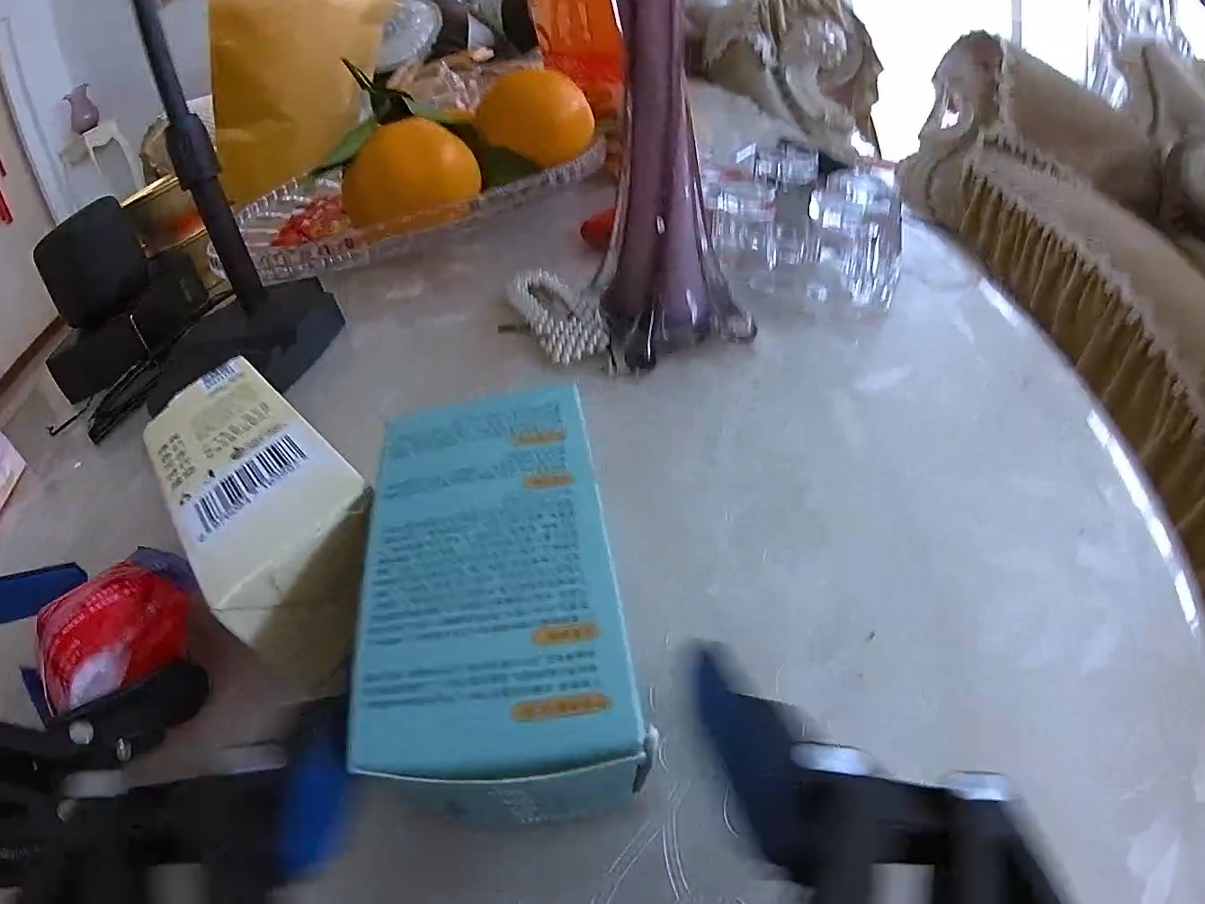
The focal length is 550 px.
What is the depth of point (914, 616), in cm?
12.3
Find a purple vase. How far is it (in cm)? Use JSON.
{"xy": [666, 187], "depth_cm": 18.9}
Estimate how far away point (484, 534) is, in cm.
10.5
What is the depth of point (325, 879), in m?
0.103
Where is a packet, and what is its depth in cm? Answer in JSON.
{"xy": [108, 628], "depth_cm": 10.6}
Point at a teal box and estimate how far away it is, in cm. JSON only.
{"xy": [486, 583], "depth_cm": 9.8}
